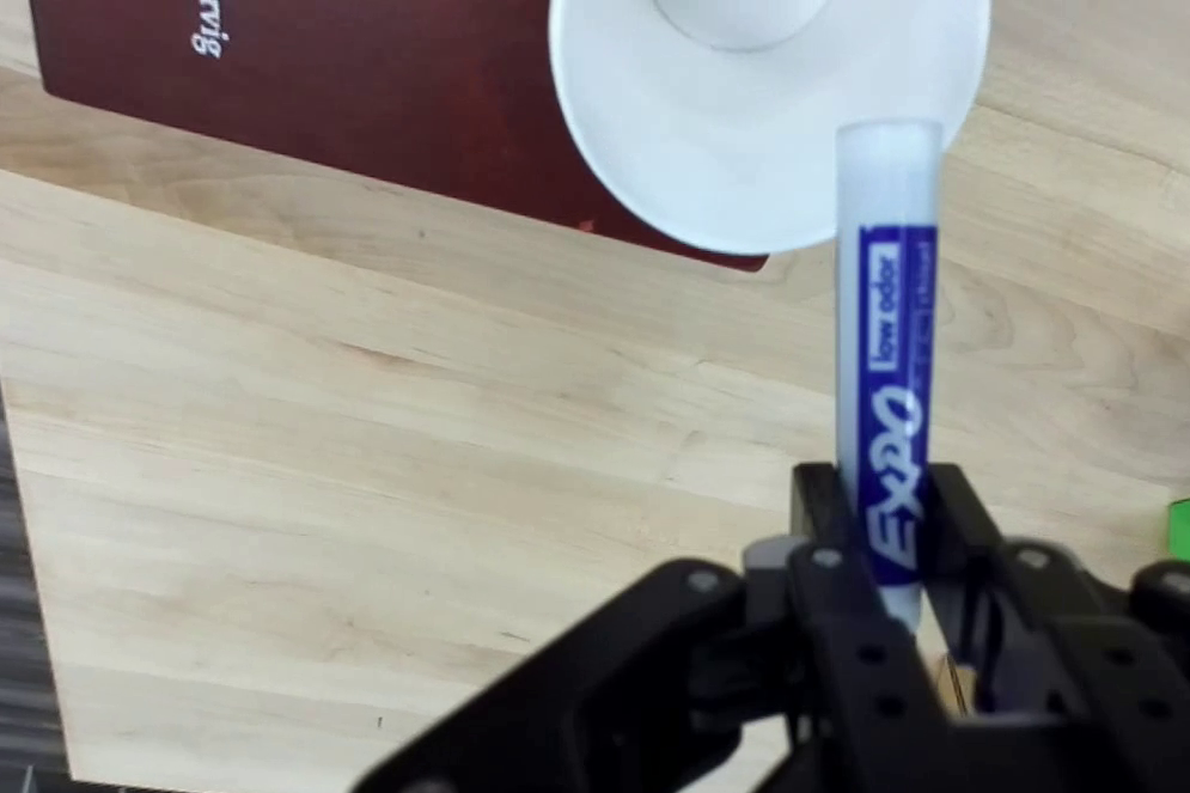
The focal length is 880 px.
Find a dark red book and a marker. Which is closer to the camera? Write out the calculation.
Dark red book: pixel (396, 91), depth ~ 28.9 cm
Marker: pixel (885, 151), depth ~ 14.4 cm
Depths: 14.4 < 28.9
Closer: marker
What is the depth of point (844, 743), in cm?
8.3
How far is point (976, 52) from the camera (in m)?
0.176
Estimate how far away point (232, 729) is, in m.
0.606
